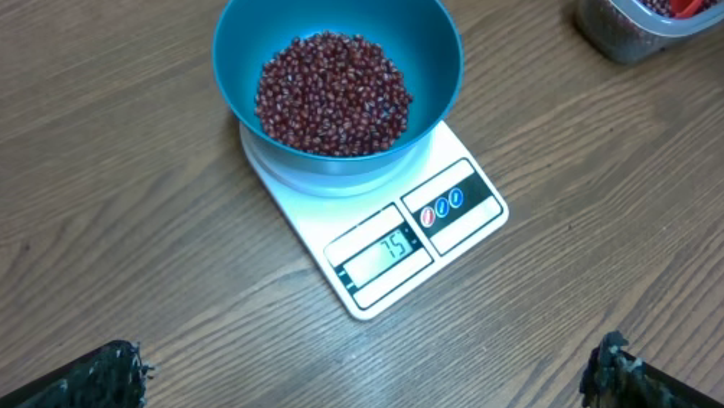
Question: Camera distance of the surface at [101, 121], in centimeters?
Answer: 39.2 cm

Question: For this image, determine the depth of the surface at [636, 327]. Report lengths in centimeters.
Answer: 36.4 cm

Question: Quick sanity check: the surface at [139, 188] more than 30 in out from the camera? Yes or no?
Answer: No

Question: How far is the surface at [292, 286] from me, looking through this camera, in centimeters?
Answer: 35.5 cm

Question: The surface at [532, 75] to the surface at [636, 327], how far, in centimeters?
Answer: 24.1 cm

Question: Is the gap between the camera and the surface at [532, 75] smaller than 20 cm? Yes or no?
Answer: No

